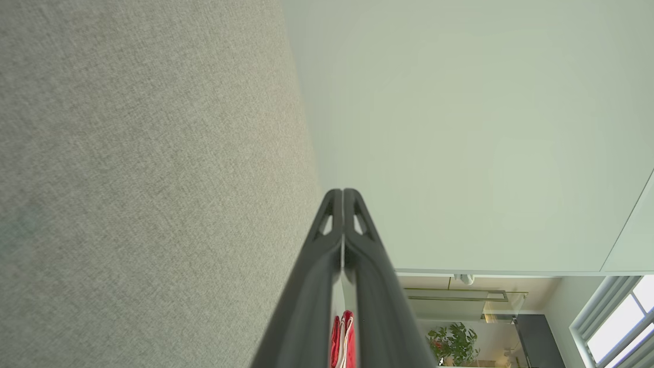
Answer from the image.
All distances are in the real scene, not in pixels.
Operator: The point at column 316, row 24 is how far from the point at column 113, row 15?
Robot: 598 mm
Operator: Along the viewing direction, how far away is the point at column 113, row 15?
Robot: 135 mm
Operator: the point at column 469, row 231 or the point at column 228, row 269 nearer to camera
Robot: the point at column 228, row 269
